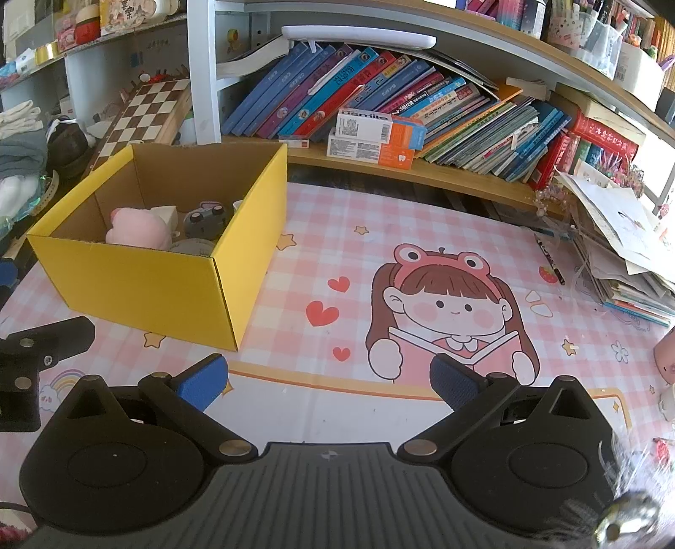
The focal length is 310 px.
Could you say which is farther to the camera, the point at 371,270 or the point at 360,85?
the point at 360,85

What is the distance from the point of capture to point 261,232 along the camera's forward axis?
0.309 meters

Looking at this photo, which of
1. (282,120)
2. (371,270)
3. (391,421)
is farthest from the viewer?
(282,120)

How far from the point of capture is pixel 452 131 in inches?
18.58

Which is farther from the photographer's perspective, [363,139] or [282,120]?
[282,120]

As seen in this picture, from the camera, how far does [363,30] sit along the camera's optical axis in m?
0.313

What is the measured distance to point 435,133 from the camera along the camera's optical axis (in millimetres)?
490

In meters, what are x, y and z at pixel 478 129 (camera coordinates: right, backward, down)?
(0.270, -0.464, -0.269)

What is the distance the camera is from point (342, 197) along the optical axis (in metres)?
0.485

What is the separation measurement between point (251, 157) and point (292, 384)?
265mm

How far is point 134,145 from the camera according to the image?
0.352m

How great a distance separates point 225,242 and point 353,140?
0.344 meters

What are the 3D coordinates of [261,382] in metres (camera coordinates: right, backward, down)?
(-0.057, -0.263, 0.089)

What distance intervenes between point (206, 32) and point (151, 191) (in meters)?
0.259

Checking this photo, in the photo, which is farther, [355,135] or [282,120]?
[282,120]

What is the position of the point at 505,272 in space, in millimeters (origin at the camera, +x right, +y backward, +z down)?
(253, -392, -13)

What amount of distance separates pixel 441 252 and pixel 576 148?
448mm

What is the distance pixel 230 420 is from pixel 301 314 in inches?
5.05

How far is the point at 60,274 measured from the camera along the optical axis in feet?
0.777

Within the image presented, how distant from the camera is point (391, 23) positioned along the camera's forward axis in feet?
1.562

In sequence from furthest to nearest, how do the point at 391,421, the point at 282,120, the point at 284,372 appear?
the point at 282,120 > the point at 284,372 > the point at 391,421

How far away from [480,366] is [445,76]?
44.4 centimetres

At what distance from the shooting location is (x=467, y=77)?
15.68 inches
